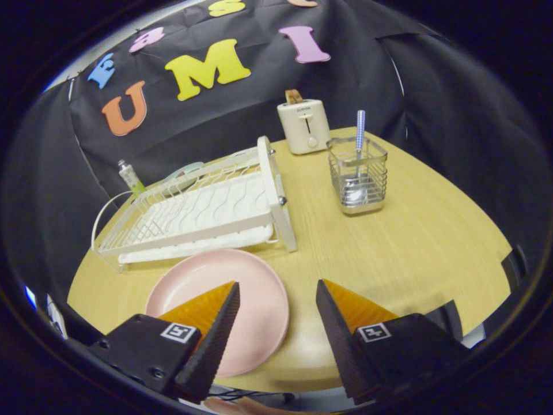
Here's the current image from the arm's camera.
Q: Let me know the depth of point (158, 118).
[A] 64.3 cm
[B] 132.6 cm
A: A
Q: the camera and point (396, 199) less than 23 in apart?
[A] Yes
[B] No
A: A
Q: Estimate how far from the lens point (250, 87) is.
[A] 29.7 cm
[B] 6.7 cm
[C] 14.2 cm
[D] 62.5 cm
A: D
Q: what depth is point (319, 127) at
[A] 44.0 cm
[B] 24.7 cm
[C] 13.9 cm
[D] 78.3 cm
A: A
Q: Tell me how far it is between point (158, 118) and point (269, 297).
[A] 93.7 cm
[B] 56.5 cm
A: A
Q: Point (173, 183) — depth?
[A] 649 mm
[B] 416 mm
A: B
